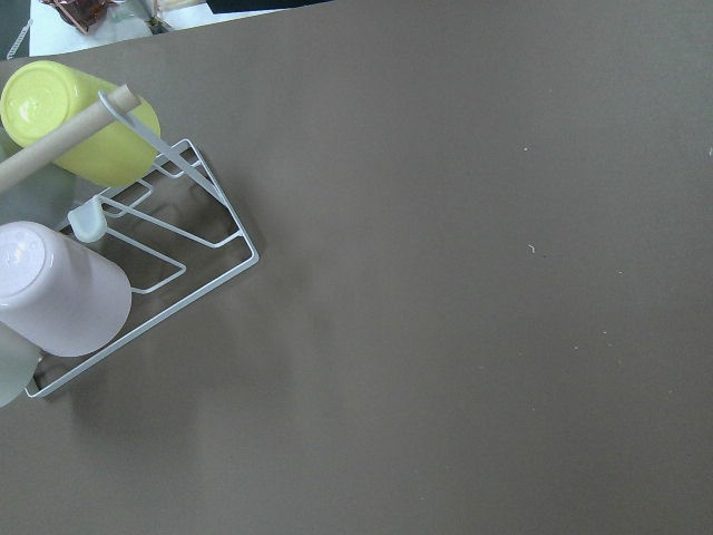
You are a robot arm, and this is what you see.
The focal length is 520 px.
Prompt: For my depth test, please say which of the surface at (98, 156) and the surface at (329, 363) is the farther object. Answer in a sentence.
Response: The surface at (329, 363) is more distant.

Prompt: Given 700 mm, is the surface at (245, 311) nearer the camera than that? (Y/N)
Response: Y

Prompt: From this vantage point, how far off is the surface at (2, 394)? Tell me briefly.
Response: Looks like 357 mm.

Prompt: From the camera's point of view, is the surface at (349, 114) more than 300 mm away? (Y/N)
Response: Y

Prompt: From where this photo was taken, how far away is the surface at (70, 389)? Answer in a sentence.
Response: The camera is 448 mm from the surface at (70, 389).

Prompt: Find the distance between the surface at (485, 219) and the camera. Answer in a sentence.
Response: It's about 433 mm away.

